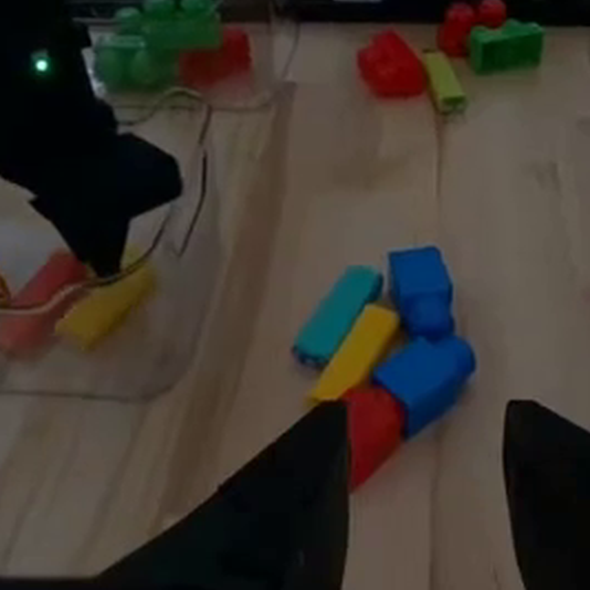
**Question:** For a 0.04 m opening, is the red block seen at (392, 67) narrow enough? (Y/N)
**Answer:** N

**Question:** Which is at less depth: the red block seen at (392, 67) or the yellow block seen at (361, 352)?
**Answer:** the yellow block

